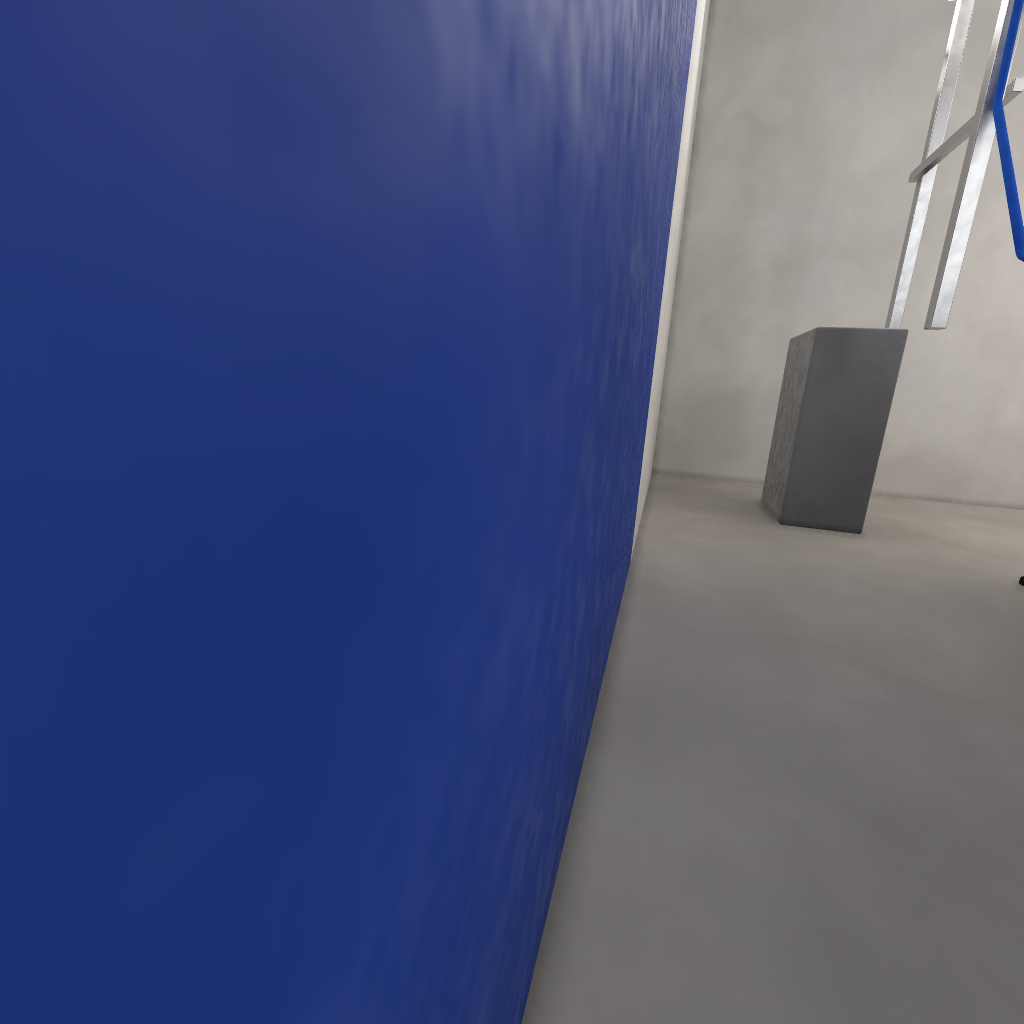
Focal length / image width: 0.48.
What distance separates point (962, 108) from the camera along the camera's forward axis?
285.2cm

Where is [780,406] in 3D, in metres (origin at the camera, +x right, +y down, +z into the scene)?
(1.443, -0.567, 2.760)

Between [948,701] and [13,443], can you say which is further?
[948,701]

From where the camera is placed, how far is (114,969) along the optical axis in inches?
2.73

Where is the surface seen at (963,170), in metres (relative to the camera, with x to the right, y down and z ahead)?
(1.471, -1.112, 1.673)

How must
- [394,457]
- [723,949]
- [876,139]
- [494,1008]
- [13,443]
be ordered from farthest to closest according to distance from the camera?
[876,139], [723,949], [494,1008], [394,457], [13,443]

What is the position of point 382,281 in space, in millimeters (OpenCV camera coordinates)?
(-28, -50, 111)

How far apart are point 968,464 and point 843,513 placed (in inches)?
62.59

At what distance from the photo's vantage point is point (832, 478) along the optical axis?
235.0cm

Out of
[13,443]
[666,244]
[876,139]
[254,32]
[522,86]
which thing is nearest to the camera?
[13,443]

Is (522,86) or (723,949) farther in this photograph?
(723,949)

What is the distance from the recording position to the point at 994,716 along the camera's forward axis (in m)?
1.024

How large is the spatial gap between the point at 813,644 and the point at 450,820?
4.414ft

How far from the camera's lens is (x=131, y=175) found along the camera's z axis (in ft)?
0.194

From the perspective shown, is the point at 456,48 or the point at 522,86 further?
the point at 522,86

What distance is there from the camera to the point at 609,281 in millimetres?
443

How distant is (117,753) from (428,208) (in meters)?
0.125

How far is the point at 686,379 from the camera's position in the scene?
3563 millimetres

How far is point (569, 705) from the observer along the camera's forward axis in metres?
0.548

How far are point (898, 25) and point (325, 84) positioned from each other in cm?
439.5

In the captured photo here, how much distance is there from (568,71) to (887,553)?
242.2 cm

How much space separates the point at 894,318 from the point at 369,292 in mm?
2992

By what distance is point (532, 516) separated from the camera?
0.273 meters
